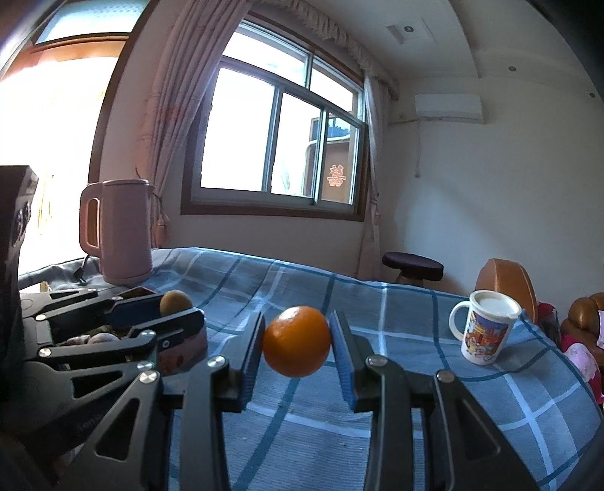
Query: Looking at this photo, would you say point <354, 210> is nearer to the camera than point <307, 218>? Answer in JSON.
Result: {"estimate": false}
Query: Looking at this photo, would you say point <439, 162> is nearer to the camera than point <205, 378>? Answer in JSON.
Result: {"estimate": false}
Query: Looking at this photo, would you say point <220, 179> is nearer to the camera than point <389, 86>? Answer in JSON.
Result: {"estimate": true}
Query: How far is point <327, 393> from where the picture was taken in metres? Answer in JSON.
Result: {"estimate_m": 0.22}
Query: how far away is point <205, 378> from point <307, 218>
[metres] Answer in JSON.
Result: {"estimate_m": 1.82}
